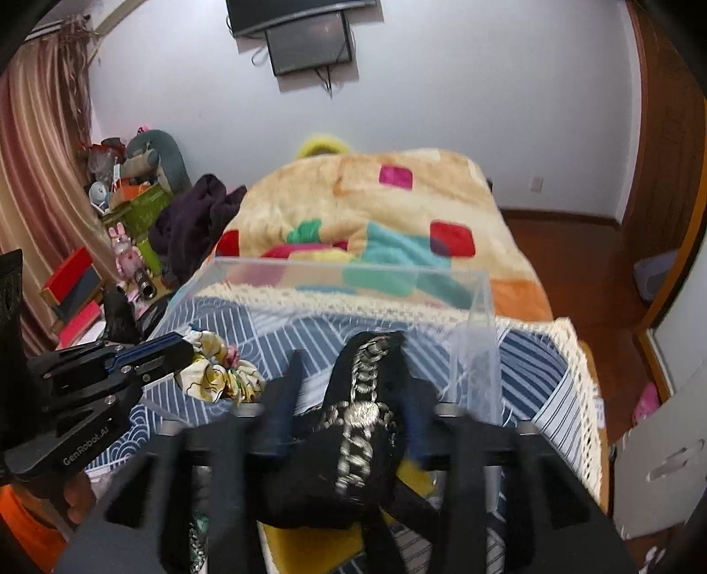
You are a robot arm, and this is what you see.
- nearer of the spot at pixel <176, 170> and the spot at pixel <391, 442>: the spot at pixel <391, 442>
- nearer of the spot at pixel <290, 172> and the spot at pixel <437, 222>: the spot at pixel <437, 222>
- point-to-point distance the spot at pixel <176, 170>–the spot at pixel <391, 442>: 181.8cm
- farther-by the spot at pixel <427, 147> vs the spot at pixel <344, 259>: 88.4cm
